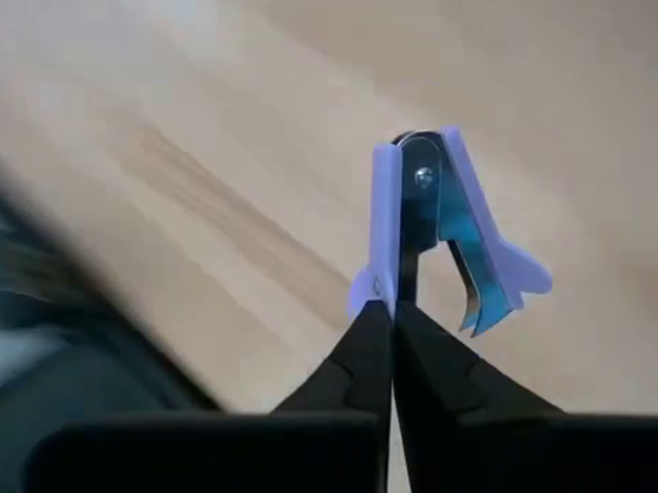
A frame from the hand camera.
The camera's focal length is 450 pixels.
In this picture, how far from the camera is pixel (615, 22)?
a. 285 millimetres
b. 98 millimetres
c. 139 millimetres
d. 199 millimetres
d
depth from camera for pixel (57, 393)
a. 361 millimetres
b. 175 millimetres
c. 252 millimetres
c
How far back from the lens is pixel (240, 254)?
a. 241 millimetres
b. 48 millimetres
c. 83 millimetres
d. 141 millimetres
a
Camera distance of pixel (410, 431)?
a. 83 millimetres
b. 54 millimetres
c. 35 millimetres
a
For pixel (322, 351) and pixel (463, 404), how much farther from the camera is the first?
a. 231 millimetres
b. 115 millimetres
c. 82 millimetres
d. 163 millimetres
d
